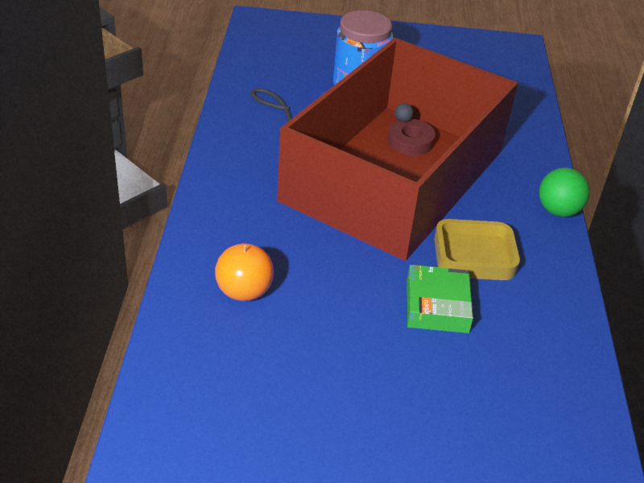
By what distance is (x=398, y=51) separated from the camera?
1.341m

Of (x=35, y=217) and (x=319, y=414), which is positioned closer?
(x=319, y=414)

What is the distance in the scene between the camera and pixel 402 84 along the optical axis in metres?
1.370

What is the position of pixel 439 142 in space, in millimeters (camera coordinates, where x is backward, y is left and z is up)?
(-1349, -176, 149)

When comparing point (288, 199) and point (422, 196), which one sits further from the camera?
point (288, 199)

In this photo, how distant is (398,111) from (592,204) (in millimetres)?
1343

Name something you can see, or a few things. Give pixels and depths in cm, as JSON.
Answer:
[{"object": "ball", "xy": [404, 112], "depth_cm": 132.9}]

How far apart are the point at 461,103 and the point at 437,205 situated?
0.757ft

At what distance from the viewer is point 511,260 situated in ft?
3.772

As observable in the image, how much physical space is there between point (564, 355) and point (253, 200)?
45.4cm

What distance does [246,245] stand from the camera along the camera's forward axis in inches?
41.68

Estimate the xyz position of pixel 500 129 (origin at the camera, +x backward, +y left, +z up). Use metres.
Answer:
(-1.287, -0.255, 0.161)

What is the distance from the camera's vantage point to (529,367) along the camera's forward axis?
1.029 metres

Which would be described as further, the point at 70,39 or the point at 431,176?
the point at 70,39

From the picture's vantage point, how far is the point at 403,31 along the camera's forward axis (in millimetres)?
1604

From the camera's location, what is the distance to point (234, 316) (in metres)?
1.057

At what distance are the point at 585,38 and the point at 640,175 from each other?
1.749 m

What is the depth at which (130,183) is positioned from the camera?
2.412 m
